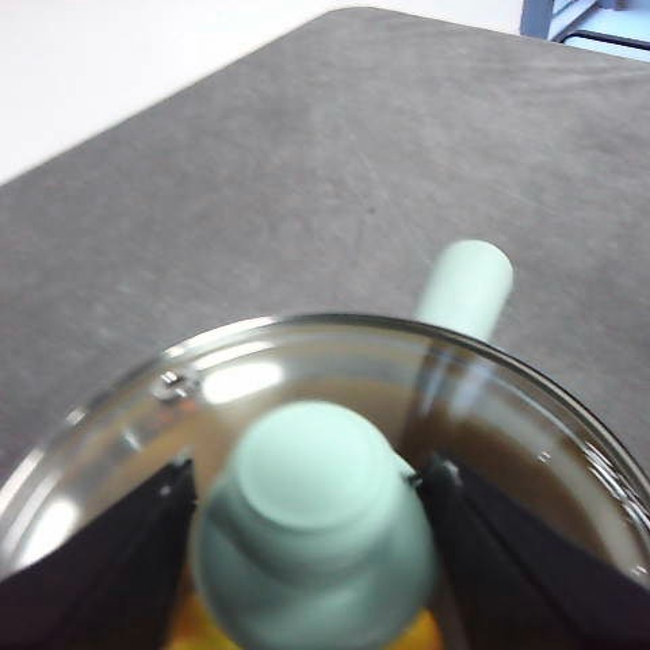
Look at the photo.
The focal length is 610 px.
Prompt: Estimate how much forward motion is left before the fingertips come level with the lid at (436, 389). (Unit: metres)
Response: 0.055 metres

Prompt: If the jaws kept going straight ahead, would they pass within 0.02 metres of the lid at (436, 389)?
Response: no

